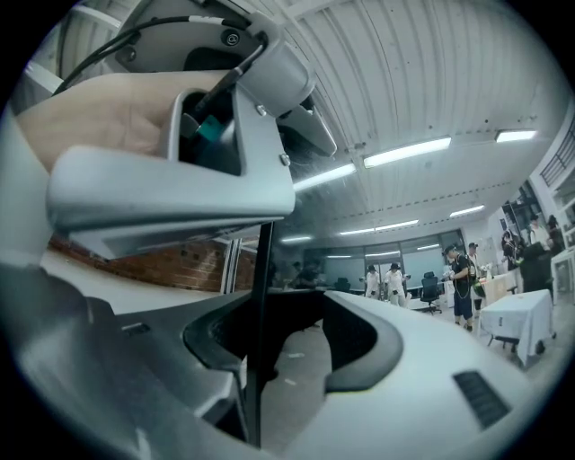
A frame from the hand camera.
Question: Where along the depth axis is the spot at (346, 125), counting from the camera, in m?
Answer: 1.40

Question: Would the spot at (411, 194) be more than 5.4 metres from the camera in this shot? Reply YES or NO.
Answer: NO

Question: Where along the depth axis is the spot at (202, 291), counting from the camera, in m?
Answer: 0.81

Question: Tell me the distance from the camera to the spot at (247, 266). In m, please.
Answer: 1.22

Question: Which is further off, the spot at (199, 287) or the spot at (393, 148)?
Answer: spot at (393, 148)

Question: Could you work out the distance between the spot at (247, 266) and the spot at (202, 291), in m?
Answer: 0.47

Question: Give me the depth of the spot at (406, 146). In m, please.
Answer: 1.13

